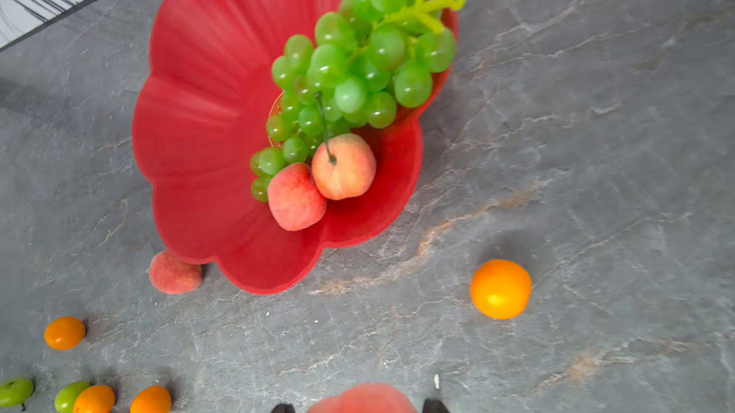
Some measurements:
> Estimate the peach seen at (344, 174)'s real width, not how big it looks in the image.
Something like 4.0 centimetres.
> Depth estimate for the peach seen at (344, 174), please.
The camera is 18.5 centimetres from the peach seen at (344, 174).
